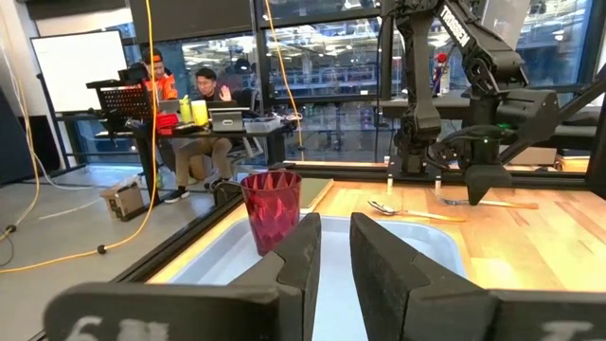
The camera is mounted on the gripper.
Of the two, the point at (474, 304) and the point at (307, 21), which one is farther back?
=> the point at (307, 21)
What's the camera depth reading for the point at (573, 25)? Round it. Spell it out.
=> three hundred nine centimetres
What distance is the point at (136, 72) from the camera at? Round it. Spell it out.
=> two hundred twenty-one centimetres
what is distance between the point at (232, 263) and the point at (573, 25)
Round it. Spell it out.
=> four hundred twenty-one centimetres
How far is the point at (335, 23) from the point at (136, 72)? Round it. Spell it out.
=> two hundred seven centimetres
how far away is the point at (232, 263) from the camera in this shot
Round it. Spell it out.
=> forty-four centimetres
